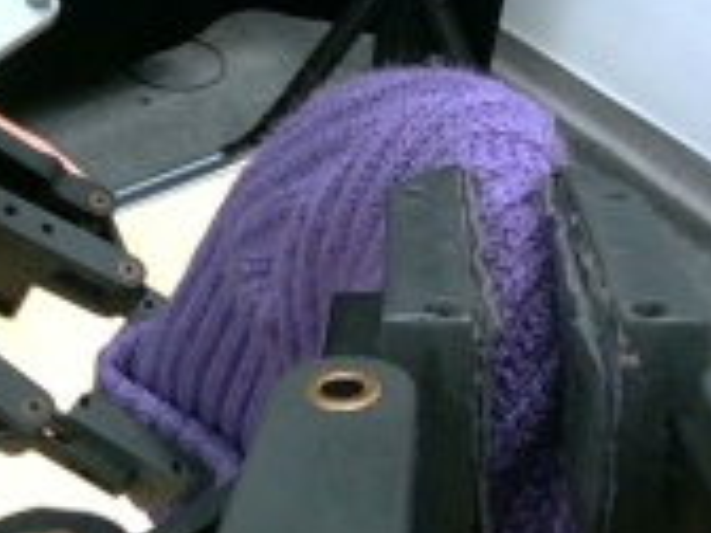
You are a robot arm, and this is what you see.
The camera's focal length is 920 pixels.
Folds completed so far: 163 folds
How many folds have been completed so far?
163 folds have been completed so far.

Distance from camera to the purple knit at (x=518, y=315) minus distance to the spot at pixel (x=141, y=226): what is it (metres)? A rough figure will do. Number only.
-0.6

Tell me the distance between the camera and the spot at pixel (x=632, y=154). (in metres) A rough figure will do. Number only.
1.7

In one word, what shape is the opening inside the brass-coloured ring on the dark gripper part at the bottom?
Round

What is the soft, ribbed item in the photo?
A purple knit hat

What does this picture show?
Dark robot grippers are holding a purple ribbed knit hat above a pale surface, with a grey floor and a wall behind.

